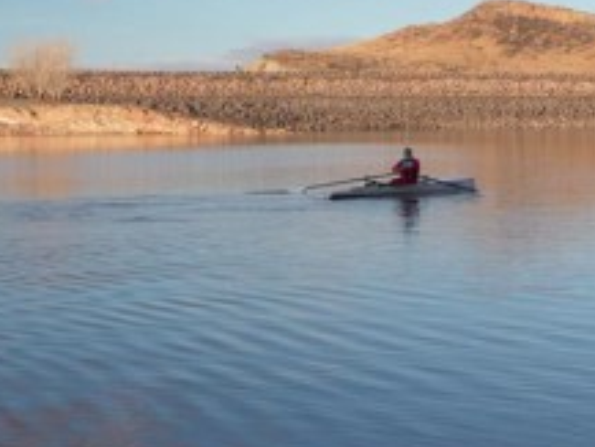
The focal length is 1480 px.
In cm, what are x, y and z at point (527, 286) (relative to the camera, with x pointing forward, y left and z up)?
(2368, -369, -101)

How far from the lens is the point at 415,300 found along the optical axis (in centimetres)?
2252

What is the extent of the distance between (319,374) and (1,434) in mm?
4007

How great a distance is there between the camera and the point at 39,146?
76707 mm

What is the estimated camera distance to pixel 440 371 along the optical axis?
16840 millimetres

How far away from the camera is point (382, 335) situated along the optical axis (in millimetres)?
19323

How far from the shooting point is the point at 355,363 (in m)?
17.5

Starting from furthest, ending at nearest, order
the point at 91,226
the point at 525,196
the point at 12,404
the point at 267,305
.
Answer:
the point at 525,196 > the point at 91,226 > the point at 267,305 > the point at 12,404

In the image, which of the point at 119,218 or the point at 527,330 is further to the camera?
the point at 119,218

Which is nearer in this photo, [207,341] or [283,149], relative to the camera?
[207,341]

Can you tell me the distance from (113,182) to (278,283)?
25262 millimetres

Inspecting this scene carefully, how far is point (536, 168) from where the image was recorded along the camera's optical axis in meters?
55.1

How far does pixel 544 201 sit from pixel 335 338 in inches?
857

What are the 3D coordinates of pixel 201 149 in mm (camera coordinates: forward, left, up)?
(72168, 4614, 3594)

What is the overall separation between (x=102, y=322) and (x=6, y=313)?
174 cm

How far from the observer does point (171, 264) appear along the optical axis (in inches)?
1073

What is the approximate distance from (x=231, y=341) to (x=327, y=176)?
3227 cm

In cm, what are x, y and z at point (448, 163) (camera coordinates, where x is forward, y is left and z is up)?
(5988, -612, 244)

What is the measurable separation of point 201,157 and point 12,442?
50608mm

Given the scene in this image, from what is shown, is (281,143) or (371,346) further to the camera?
(281,143)

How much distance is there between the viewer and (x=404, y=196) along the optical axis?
4086cm

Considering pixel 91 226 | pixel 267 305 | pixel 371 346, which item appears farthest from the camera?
pixel 91 226

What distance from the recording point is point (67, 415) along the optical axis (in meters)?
15.0
